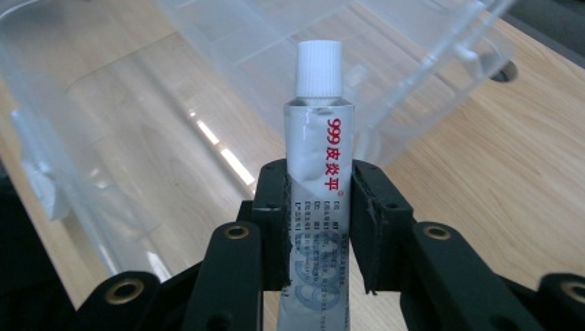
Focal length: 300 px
<question>How wide is the white cap at 318,66, for grasping purposes?</question>
<answer>It measures about 1.3 cm.</answer>
<question>Depth estimate for the white cap at 318,66, please.</question>
<answer>8.7 cm, roughly.</answer>
